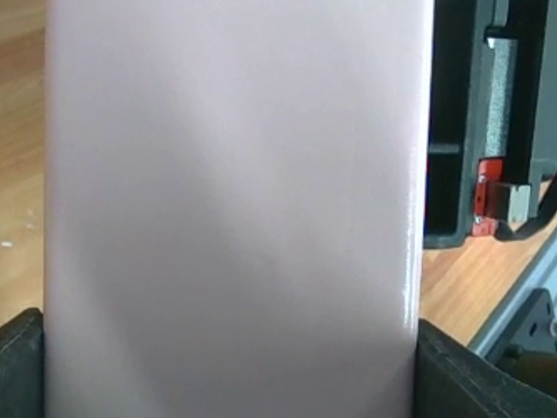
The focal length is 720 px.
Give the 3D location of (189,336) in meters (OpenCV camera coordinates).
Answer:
(-0.016, 0.023, 0.126)

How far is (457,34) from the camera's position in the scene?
0.172 m

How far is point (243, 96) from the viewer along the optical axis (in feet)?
0.408

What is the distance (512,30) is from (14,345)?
136mm

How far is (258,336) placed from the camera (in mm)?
126

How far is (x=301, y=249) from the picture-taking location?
126 mm

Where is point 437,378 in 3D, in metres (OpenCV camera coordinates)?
(0.026, 0.028, 0.119)

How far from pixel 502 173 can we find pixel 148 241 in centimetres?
9.9

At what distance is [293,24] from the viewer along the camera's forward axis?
123 millimetres

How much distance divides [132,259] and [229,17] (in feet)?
0.147

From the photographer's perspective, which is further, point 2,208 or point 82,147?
point 2,208

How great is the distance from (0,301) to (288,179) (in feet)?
0.487

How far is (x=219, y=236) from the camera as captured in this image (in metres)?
0.126

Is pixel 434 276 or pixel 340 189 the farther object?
pixel 434 276

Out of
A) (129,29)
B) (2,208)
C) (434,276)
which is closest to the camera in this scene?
(129,29)

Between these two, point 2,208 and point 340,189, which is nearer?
point 340,189

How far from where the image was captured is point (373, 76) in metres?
0.125

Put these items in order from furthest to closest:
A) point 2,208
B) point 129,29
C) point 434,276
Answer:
1. point 434,276
2. point 2,208
3. point 129,29

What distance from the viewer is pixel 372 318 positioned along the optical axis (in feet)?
0.416

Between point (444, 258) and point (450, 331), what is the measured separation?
0.049m

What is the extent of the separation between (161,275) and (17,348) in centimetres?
2.7

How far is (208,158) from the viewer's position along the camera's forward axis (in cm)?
12.5

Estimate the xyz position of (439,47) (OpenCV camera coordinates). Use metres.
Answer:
(0.038, -0.038, 0.176)
